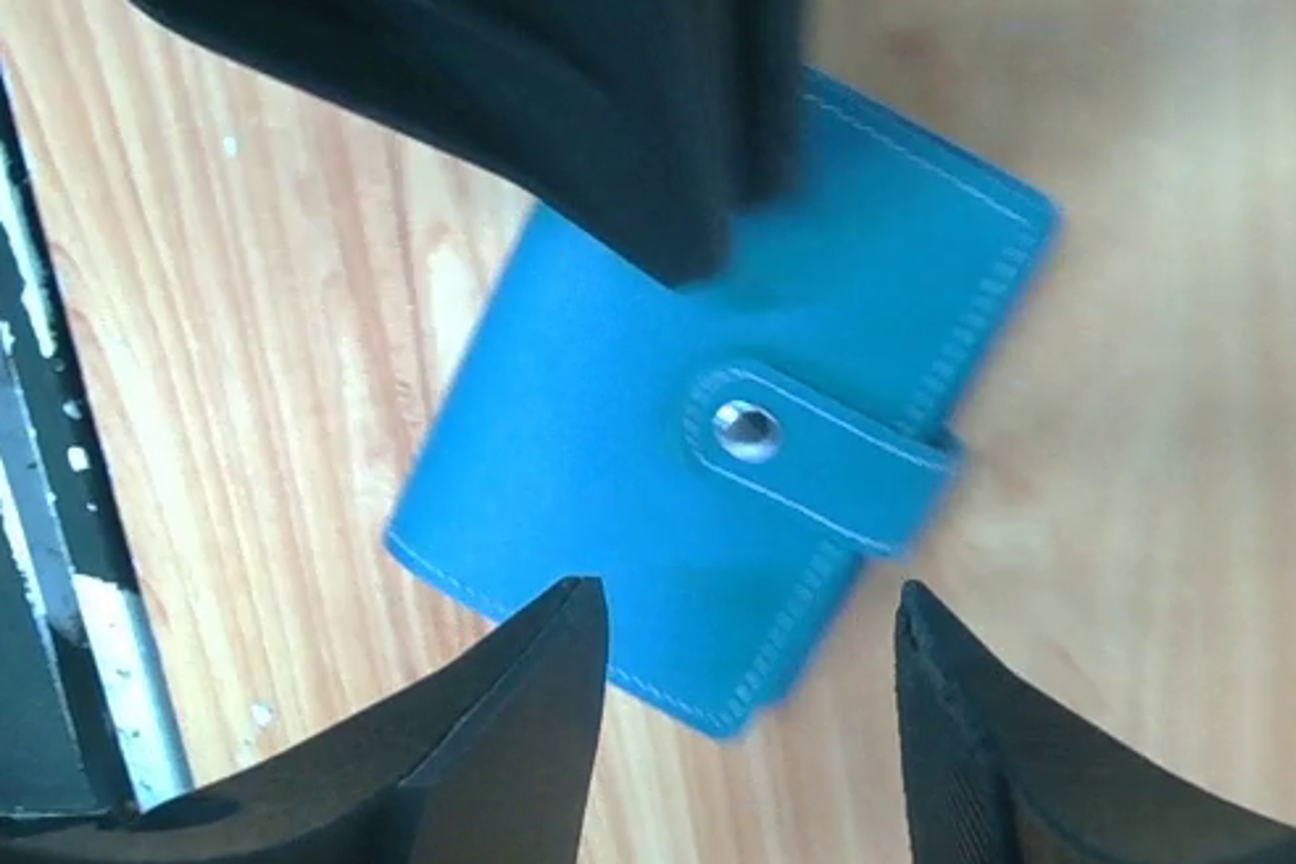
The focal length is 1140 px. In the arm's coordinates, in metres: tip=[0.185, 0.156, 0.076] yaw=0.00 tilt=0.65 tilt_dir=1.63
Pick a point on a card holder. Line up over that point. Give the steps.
Card holder: pixel (691, 449)
Where the gripper would land: (760, 525)
Error right in the image: about -0.011 m
Error up in the image: about 0.013 m
Image right, in the arm's axes = (cos(yaw), sin(yaw)) = (cos(0.00), sin(0.00)) = (1.000, 0.000)
Image up, in the arm's axes = (-sin(yaw), cos(yaw)) = (0.000, 1.000)
Move = error right * image right + error up * image up = -0.011 * (1.000, 0.000) + 0.013 * (0.000, 1.000) = (-0.011, 0.013) m
Goal = tip + move = (0.185, 0.156) + (-0.011, 0.013) = (0.174, 0.169) m
Length of the move = sqrt((-0.011)^2 + 0.013^2) = 0.017 m
Lined up before the move (within 0.02 m)? 0.017 < 0.02, so yes
